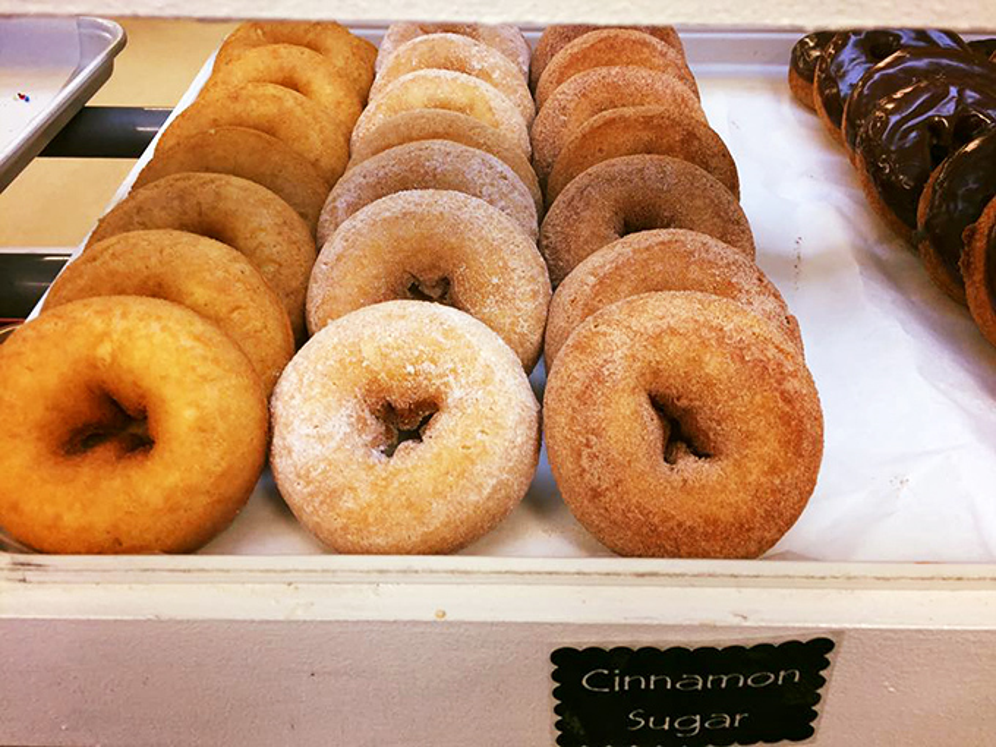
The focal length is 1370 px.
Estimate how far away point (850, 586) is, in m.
0.36
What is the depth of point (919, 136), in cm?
54.7
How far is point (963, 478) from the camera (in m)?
0.45
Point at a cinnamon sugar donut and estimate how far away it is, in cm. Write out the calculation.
Pixel: (681, 426)
Edges: (558, 359), (807, 497)
Size in the image = √((807 − 558)² + (497 − 359)²) = 285 px
True size ≈ 8.4 cm
Depth = focal length × true size ÷ size in the image = 1370 × 8.4 ÷ 285 = 40.4 cm
